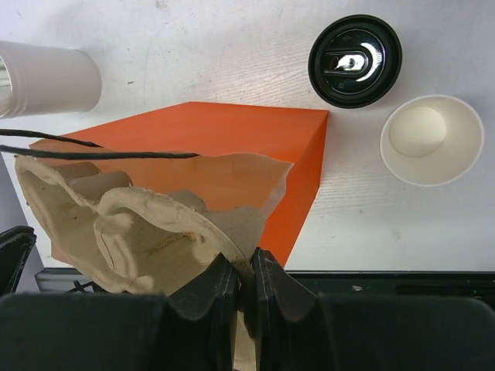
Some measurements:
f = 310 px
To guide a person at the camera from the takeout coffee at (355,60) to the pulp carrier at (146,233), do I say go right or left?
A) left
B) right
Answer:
A)
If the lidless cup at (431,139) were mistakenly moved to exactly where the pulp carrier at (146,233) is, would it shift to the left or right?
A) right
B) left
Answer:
B)
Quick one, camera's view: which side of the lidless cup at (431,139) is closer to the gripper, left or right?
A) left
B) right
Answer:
A)
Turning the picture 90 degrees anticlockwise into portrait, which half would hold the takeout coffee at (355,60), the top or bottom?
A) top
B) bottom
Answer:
A)
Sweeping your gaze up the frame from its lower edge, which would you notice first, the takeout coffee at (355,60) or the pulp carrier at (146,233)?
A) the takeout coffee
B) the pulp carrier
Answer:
B)
